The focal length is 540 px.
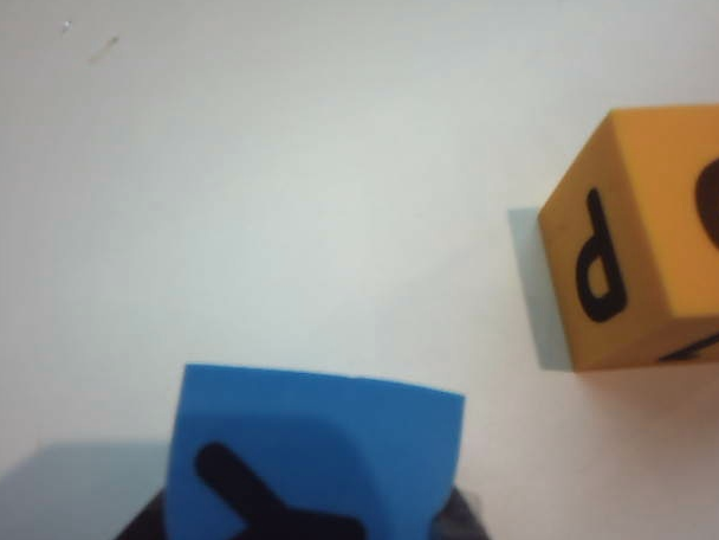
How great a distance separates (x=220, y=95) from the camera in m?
0.182

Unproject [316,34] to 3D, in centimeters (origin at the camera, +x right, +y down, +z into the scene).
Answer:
(-1.6, -8.5, 19.4)

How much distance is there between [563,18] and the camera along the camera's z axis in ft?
0.658

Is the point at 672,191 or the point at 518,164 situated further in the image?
the point at 518,164

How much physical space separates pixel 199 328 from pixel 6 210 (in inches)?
2.81

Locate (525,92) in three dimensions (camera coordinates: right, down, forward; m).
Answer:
(0.058, -0.061, 0.186)

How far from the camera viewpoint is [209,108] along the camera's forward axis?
180mm

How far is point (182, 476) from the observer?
0.086 meters

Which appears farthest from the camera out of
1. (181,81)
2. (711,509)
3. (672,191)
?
(181,81)

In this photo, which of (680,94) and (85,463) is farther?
(680,94)

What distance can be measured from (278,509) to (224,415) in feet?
0.057

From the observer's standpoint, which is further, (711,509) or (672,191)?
(711,509)

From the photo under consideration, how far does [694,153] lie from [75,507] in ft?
0.545

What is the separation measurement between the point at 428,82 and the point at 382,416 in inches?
5.26

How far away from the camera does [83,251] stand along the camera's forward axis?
15.9cm

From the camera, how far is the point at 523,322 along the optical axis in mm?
154

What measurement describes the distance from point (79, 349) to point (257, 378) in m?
0.081

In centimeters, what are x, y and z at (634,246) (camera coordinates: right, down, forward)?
(5.8, -0.5, 11.4)

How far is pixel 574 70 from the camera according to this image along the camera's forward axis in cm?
19.1

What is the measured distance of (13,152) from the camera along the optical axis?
17.1 cm

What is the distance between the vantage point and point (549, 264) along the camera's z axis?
0.159 meters

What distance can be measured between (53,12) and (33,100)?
0.131ft

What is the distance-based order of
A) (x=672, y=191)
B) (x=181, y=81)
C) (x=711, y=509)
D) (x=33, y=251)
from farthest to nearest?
(x=181, y=81) → (x=33, y=251) → (x=711, y=509) → (x=672, y=191)
